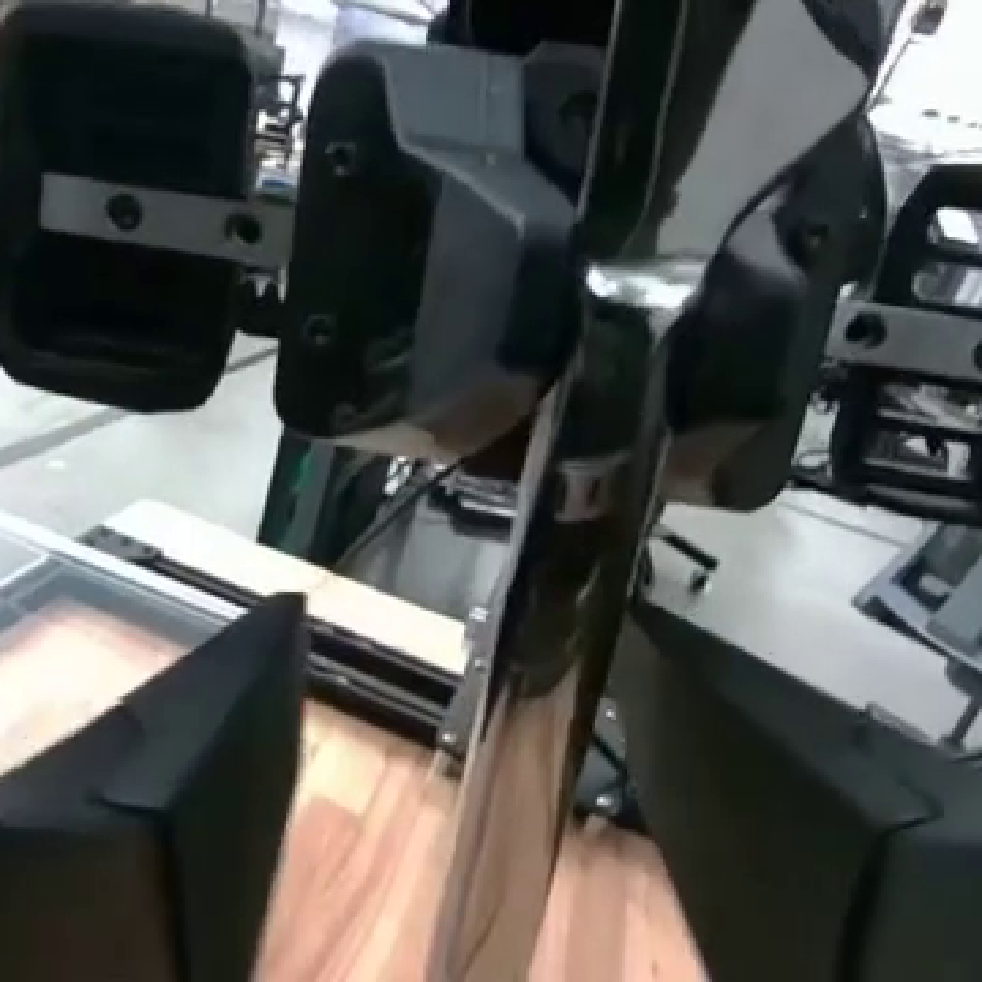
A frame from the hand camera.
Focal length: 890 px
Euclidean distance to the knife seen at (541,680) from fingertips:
0.019 metres.
